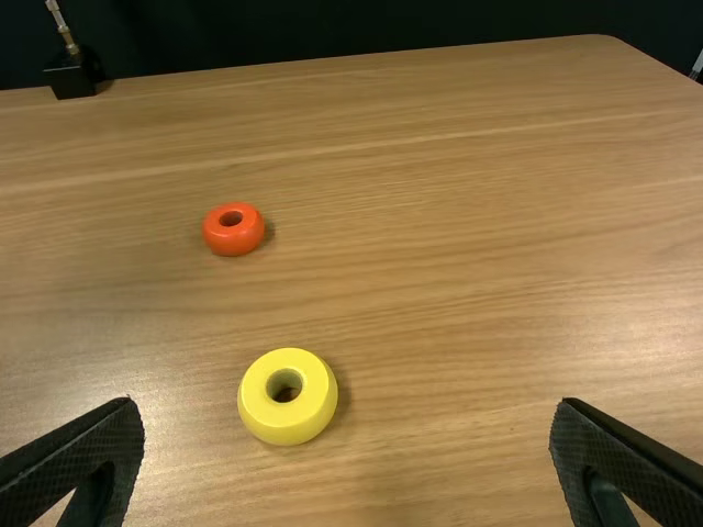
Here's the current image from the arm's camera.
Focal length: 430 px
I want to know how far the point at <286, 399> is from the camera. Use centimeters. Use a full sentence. Along the camera's viewing axis, the point at <286, 399> is 21.7 centimeters out.
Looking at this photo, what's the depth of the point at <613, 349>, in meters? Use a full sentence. Relative to the camera, the point at <613, 349> sits at a depth of 0.236 meters.
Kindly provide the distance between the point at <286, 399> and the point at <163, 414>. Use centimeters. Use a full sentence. A straight line from the point at <286, 399> to the point at <163, 414> would be 6.5 centimeters long.
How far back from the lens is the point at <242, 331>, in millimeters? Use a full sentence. From the lens, the point at <242, 331> is about 256 millimeters away.
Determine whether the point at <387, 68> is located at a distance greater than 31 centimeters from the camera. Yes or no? Yes
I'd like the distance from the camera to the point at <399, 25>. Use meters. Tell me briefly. The depth of the point at <399, 25> is 0.636 meters.
